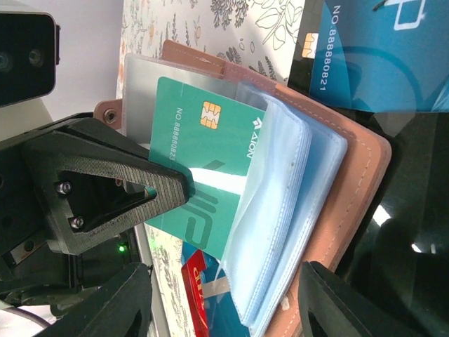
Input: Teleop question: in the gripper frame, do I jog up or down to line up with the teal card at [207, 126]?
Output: up
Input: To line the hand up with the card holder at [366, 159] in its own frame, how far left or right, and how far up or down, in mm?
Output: 39 millimeters right, then 38 millimeters up
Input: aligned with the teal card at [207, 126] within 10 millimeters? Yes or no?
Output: no
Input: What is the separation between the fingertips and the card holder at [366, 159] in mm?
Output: 55 millimeters
